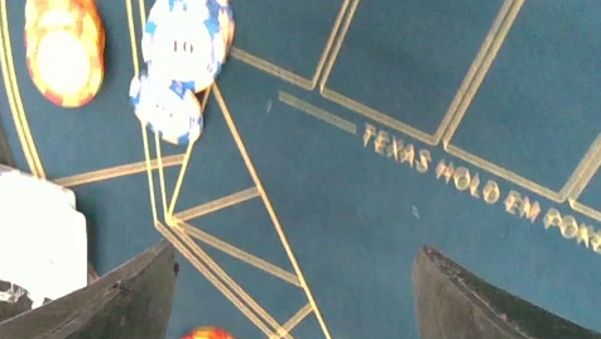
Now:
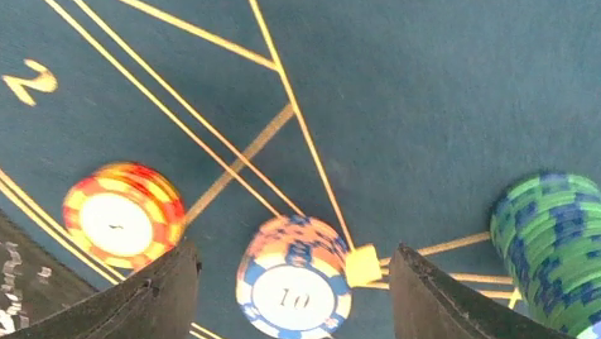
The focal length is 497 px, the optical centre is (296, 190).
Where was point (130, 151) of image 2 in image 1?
[213, 320]
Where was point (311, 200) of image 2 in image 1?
out of view
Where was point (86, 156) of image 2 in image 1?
[186, 322]
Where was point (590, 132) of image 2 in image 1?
hidden
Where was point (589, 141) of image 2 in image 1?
hidden
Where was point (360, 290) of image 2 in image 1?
out of view
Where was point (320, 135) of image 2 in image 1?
[328, 322]
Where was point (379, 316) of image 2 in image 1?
out of view
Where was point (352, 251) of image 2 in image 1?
out of view
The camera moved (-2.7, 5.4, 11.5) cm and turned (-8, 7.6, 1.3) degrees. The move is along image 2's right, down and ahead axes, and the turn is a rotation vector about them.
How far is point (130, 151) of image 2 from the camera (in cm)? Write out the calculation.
In image 1: (213, 320)
Lens distortion: small
Corrected for the turn = (213, 320) rotated by (8, -7.6, -1.3) degrees = (149, 253)
Shift in y = 253 - 151 = 102 px
Pixels from centre = 253 - 190 = 63 px
Depth = (focal length * move down - pixels from centre * move ahead) / shift = (497 * 5.4 - 63 * 11.5) / 102 = (2683.8 - 724.5) / 102 = 1959.3 / 102 = 19.2 cm
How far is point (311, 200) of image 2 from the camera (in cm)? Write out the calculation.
In image 1: out of view, so can't triangulate
Depth by eye ≈ 18.7 cm
